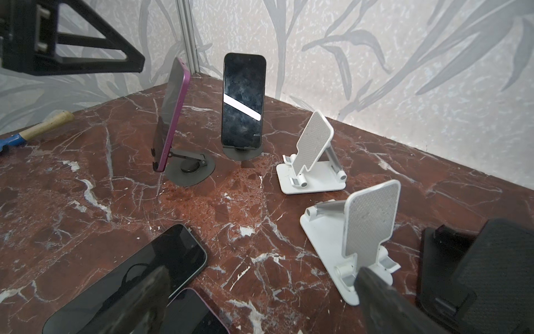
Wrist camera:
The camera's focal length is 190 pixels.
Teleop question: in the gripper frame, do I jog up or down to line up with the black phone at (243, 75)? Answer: up
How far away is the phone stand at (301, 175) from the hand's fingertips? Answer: about 21 cm
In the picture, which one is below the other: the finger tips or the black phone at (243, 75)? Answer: the finger tips
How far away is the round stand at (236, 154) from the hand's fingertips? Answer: about 29 cm
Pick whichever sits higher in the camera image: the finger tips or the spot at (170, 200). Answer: the spot at (170, 200)
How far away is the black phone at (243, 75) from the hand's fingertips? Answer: about 30 cm
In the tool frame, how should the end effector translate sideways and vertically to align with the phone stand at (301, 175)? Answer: right: 6 cm / down: 5 cm
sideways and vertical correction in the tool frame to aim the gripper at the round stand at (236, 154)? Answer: left: 5 cm / down: 6 cm
